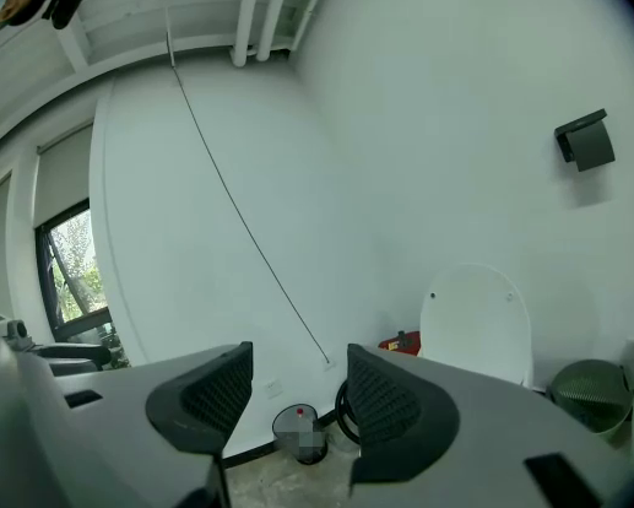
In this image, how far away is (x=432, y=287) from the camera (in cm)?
59.5

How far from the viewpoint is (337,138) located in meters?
1.155

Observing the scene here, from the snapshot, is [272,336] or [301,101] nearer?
[272,336]

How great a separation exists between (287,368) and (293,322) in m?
0.255

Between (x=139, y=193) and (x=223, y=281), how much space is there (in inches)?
25.59

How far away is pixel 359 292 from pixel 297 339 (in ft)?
1.519

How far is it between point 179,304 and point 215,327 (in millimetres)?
199

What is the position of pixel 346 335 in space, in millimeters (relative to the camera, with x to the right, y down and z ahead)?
(179, 479, 1044)

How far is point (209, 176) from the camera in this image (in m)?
0.829

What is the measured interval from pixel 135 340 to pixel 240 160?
108.9 centimetres

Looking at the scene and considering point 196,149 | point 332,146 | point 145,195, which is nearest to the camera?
point 145,195

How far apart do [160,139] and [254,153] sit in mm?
567

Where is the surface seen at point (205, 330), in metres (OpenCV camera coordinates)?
(-0.517, 0.365, 0.739)

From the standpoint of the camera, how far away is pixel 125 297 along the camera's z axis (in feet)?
1.952

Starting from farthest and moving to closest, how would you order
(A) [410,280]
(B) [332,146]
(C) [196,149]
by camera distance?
(B) [332,146]
(A) [410,280]
(C) [196,149]

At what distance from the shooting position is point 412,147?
780 millimetres

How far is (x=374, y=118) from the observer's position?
0.875 m

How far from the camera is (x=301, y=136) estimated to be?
1093 mm

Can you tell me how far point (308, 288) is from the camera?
0.980 m

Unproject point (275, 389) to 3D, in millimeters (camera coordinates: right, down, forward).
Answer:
(-202, 712, 825)

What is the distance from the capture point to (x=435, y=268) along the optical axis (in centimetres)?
88.6

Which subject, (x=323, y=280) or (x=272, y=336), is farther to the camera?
(x=323, y=280)
